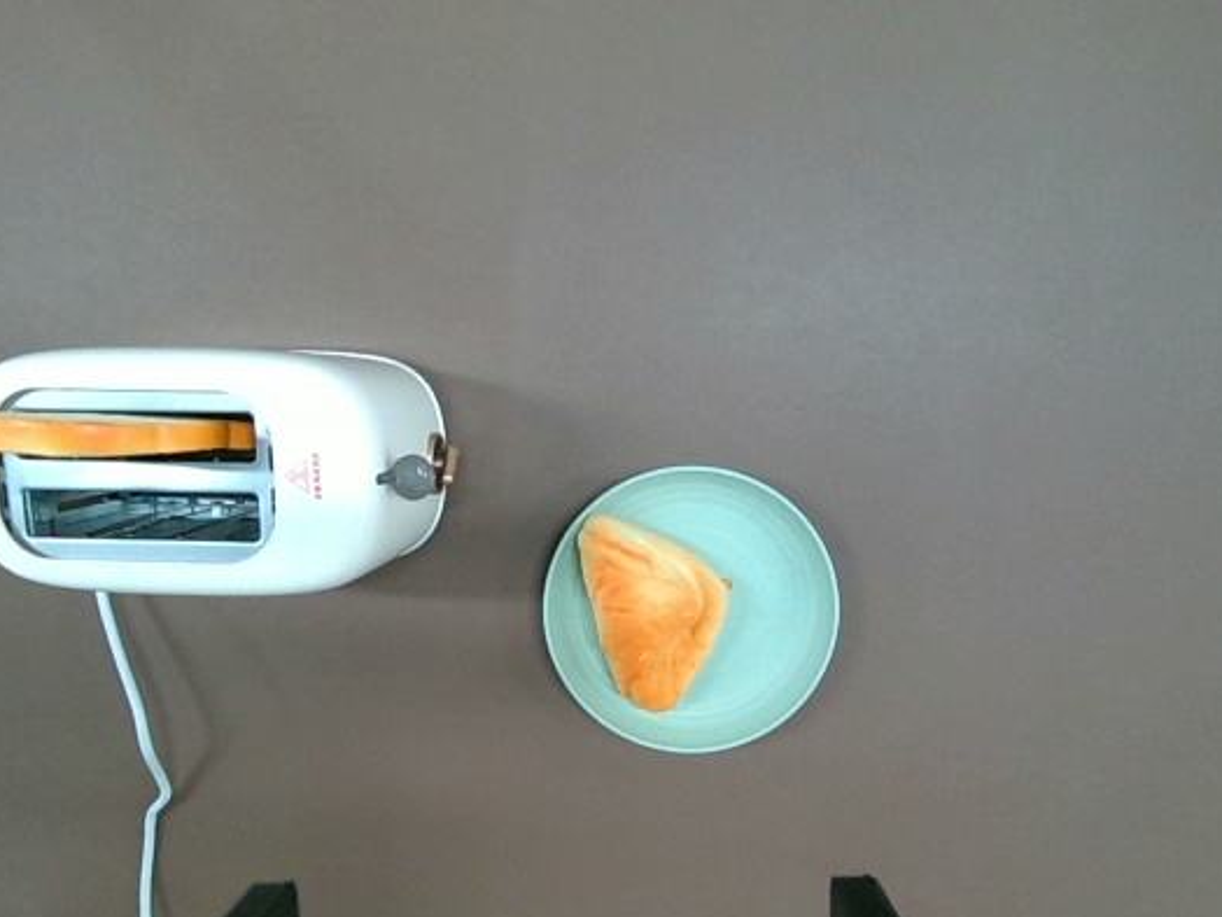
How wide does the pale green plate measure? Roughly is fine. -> about 8 in
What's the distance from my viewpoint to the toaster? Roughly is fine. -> about 18 in
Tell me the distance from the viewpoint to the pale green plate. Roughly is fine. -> about 25 in
